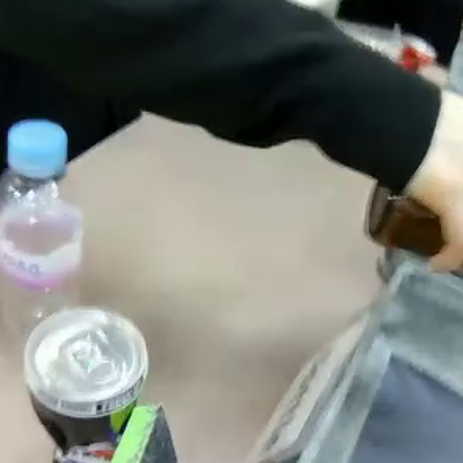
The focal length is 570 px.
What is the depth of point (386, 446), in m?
0.379
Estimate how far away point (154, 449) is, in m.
0.122
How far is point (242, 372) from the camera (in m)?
0.415
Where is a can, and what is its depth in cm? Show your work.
Pixel: (87, 352)
Edges: (86, 308), (86, 448)
Apparent size = 448 − 308 = 140 px
Actual size ≈ 6.5 cm
Depth = focal length × actual size ÷ apparent size = 570 × 6.5 ÷ 140 = 26.5 cm
